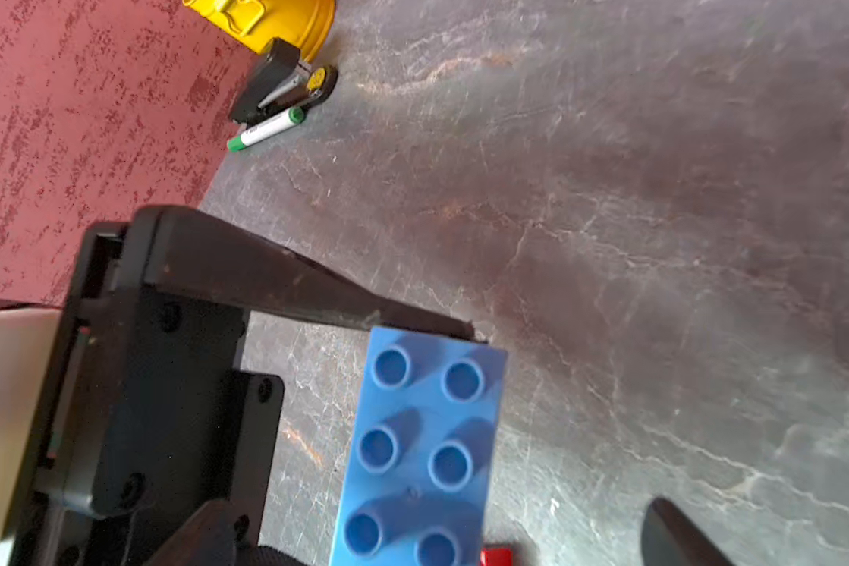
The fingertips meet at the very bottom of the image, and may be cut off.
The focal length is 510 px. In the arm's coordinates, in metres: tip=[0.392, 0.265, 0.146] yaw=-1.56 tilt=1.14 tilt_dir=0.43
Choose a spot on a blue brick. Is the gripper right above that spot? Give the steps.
Blue brick: at (418, 488)
Spot straight below the gripper: (474, 535)
Offset right in the picture ≈ -0.010 m
Offset up in the picture ≈ 0.007 m
Picture right, in the arm's axes = (cos(yaw), sin(yaw)) = (cos(-1.56), sin(-1.56)) = (0.011, -1.000)
Picture up, in the arm's axes = (-sin(yaw), cos(yaw)) = (1.000, 0.011)
Move = offset right × picture right + offset up × picture up = -0.010 × (0.011, -1.000) + 0.007 × (1.000, 0.011) = (0.007, 0.010) m
Target = tip + move = (0.392, 0.265) + (0.007, 0.010) = (0.399, 0.275) m
Distance to move = √(0.007² + 0.010²) = 0.012 m
Lined up (within 0.02 m)? 0.012 < 0.02, so yes
